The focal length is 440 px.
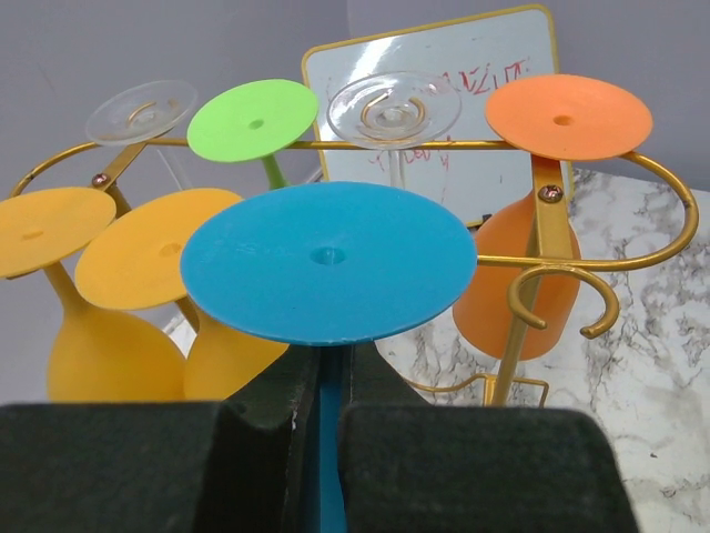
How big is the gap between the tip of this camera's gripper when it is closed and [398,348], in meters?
0.392

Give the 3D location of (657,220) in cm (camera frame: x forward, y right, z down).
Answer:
(62.2, 43.2, -7.4)

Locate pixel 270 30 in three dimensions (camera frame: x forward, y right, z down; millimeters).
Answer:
(626, -128, -350)

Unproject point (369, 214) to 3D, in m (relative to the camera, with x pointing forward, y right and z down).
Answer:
(0.125, 0.003, -0.016)

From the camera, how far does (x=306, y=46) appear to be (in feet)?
2.320

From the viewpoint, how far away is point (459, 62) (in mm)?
593

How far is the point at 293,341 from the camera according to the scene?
0.289 ft

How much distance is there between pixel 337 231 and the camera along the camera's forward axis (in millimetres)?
119

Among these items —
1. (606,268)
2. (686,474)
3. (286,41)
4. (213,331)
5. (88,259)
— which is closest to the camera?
(606,268)

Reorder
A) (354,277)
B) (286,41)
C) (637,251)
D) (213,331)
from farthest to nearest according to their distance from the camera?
(286,41), (637,251), (213,331), (354,277)

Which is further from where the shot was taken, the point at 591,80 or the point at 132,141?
the point at 132,141

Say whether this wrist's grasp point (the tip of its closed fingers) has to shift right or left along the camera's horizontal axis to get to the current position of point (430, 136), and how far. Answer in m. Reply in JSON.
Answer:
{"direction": "right", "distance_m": 0.042}

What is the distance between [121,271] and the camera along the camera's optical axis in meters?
0.173

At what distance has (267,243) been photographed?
0.376 ft

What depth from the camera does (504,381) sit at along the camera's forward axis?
0.962 ft

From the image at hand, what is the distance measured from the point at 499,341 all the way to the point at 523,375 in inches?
8.93

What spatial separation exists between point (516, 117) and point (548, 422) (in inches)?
8.19

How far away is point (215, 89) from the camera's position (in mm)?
569

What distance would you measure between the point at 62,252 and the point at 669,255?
0.244m

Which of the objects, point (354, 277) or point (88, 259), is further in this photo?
point (88, 259)

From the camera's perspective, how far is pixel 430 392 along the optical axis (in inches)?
19.07

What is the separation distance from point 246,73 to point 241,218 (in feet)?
1.861

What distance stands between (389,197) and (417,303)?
1.86 inches

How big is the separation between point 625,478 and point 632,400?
0.277ft

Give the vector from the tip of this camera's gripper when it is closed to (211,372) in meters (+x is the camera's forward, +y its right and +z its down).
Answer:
(0.073, -0.069, 0.033)

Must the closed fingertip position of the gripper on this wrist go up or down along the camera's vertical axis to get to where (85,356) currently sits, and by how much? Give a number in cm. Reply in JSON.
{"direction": "down", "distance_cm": 2.8}

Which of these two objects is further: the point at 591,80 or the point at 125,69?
the point at 125,69
